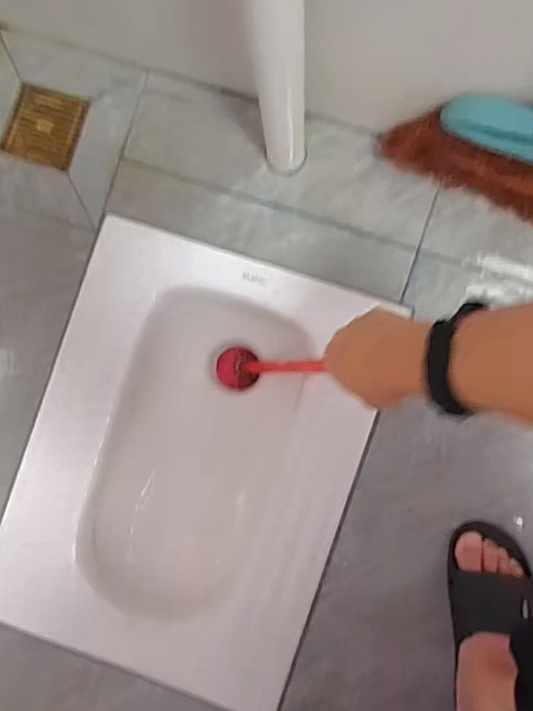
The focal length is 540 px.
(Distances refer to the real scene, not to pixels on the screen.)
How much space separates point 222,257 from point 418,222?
0.254m

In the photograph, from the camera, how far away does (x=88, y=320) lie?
71.2 cm

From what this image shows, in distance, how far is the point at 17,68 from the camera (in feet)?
2.454

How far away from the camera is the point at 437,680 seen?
61.6 cm

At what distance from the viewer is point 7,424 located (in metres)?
0.708

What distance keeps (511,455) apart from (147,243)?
1.756 feet

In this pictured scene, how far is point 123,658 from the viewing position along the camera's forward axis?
0.679 metres

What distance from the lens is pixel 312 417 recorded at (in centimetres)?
69.7

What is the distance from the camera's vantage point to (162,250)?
0.711m

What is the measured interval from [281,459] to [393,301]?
9.89 inches

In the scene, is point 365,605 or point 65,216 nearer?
point 365,605

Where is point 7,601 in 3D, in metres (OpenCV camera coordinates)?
(-0.337, 0.320, 0.691)

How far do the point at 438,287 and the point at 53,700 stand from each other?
2.352 feet

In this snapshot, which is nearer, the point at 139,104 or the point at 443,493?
the point at 443,493

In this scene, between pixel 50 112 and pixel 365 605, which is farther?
pixel 50 112

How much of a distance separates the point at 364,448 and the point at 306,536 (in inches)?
5.28

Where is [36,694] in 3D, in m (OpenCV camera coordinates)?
(-0.294, 0.434, 0.674)

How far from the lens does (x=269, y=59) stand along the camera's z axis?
1.573 ft

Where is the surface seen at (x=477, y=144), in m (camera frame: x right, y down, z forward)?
(0.225, -0.224, 0.578)

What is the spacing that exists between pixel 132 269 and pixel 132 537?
35.7 centimetres

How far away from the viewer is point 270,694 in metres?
0.652
